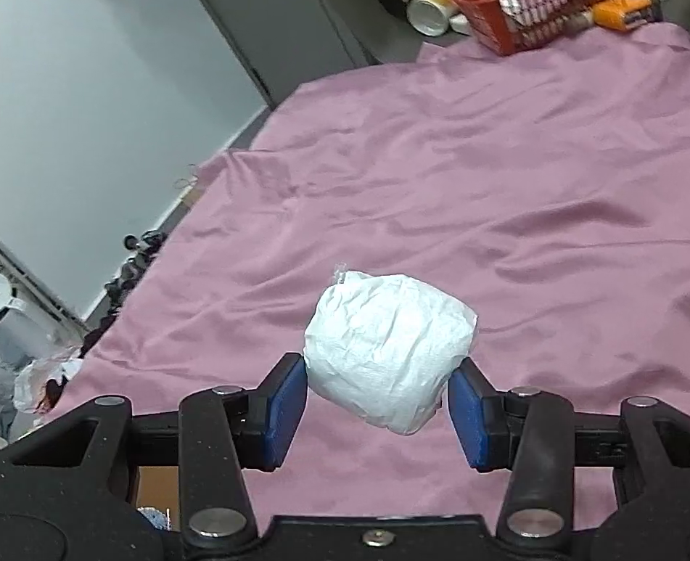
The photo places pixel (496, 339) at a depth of 31.5 centimeters.
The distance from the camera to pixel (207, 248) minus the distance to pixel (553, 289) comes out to 23.2 centimeters.
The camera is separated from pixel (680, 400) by 23.0 centimeters.
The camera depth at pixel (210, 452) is 7.7 centimeters.
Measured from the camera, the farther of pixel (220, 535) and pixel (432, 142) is pixel (432, 142).
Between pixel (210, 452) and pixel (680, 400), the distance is 24.5 centimeters.
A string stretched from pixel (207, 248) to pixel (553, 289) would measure 35.8 centimeters.
